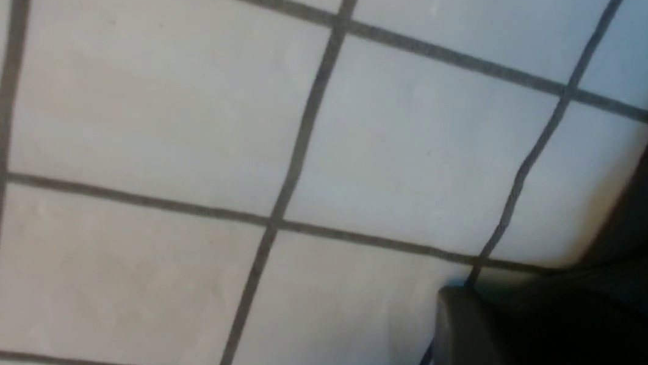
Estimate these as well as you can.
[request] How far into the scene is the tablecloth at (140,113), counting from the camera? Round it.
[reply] 10 centimeters
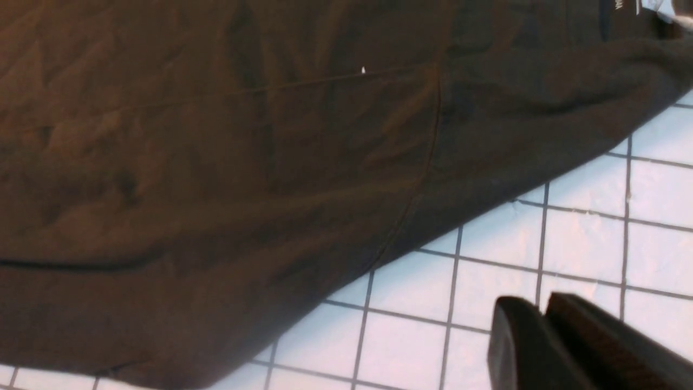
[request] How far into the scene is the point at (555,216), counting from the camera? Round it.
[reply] 30 centimeters
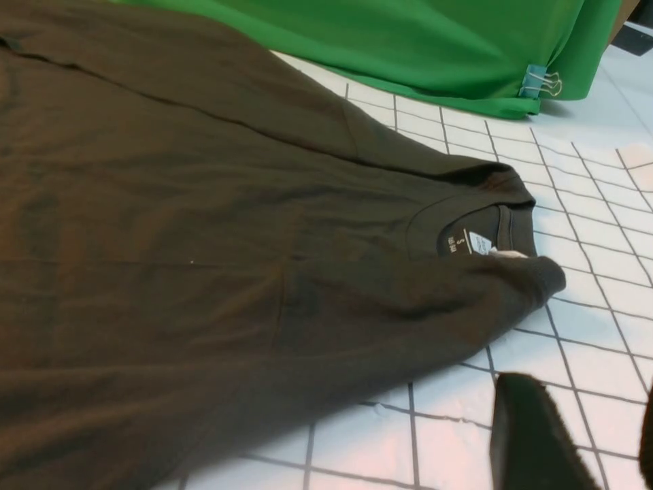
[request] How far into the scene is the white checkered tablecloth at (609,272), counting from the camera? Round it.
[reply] 44 centimeters
